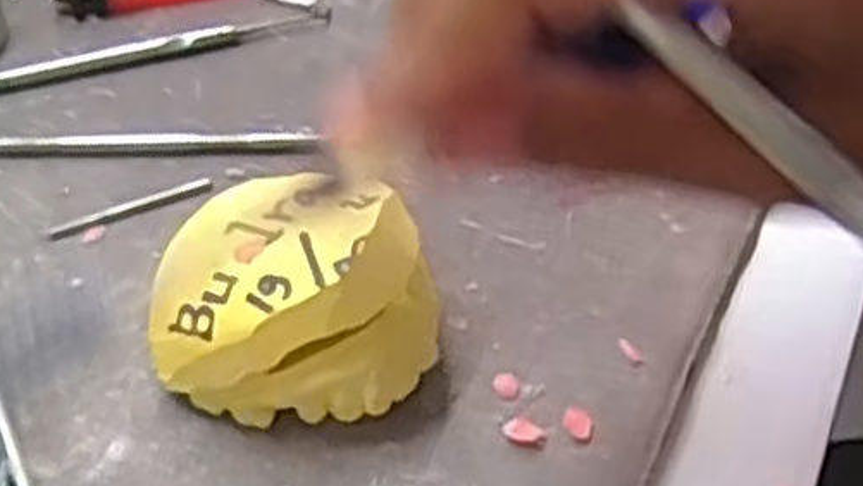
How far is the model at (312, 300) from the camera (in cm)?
26.1
